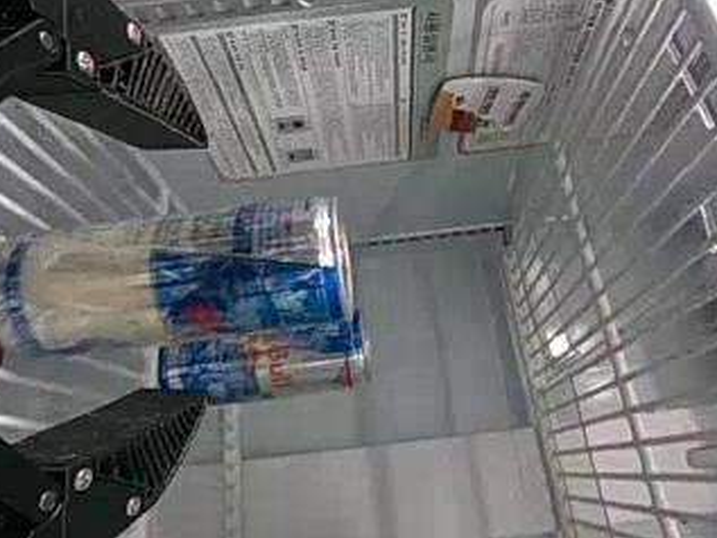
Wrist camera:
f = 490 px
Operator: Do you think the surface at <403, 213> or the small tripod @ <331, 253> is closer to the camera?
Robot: not visible
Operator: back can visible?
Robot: yes
